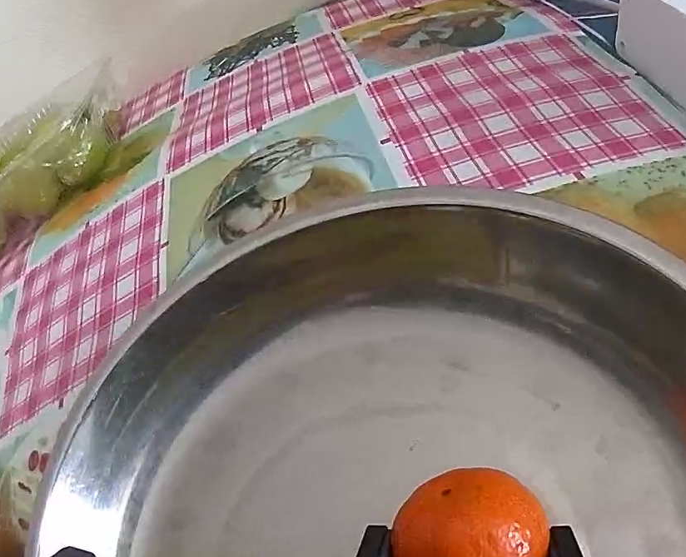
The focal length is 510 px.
1. I need the actual distance from the surface at x=220, y=216 to the surface at x=204, y=60, not the on-screen one. Use mm. No need to be exact.
Close to 254 mm.
2. I need the actual distance from the surface at x=485, y=161 to the surface at x=506, y=32, not the on-screen one. Use mm. No need to be exact.
Close to 130 mm.
3. I need the actual distance from the surface at x=589, y=96 to the surface at x=514, y=323, not the on-screen one. Use mm. No need to be exact.
Close to 146 mm.
4. Let me know whether the surface at x=514, y=323 is farther from the camera than 63 mm.
yes
5. Check whether the distance from the camera to the surface at x=485, y=161 is below 300 mm.
yes
6. What is the depth value of the surface at x=589, y=96? Use mm. No need to be exact.
Approximately 222 mm.
